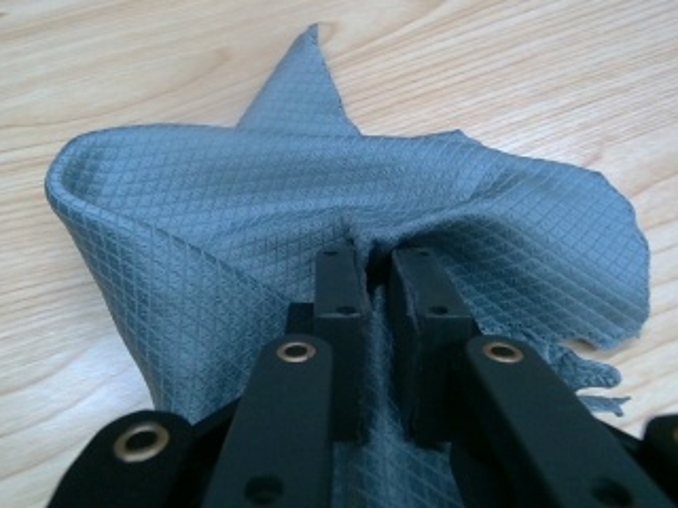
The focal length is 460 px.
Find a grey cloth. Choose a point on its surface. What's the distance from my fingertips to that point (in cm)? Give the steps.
Where the fingertips would meet: pixel (365, 284), depth ≈ 11.4 cm
Grey cloth: pixel (202, 208), depth ≈ 11.2 cm
Ahead = object depth − fingertip depth = 11.2 − 11.4 = -0.2 cm
Right of the fingertips ≈ -4.0 cm
Down from the fingertips ≈ -1.9 cm
Total distance = √(ahead² + right² + down²) = √((-0.2)² + (-4.0)² + (-1.9)²) = 4.4 cm
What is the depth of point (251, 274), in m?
0.10
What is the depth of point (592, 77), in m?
0.16
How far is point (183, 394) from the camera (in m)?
0.09
